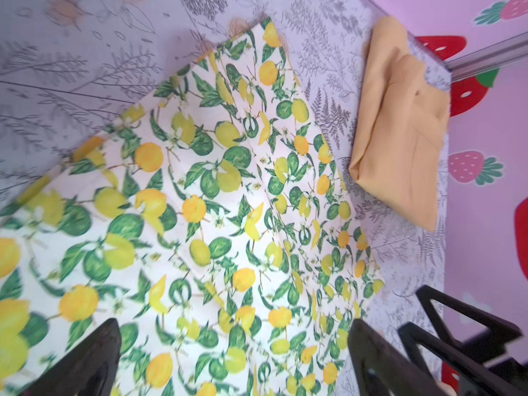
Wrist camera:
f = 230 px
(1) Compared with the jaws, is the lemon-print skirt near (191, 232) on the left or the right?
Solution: left
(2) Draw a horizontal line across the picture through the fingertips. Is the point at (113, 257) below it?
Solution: no
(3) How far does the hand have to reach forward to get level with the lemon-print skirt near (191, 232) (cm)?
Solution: 10.7 centimeters
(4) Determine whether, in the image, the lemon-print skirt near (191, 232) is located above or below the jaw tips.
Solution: above
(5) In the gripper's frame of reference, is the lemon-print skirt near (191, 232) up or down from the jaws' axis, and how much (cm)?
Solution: 2.8 centimeters down
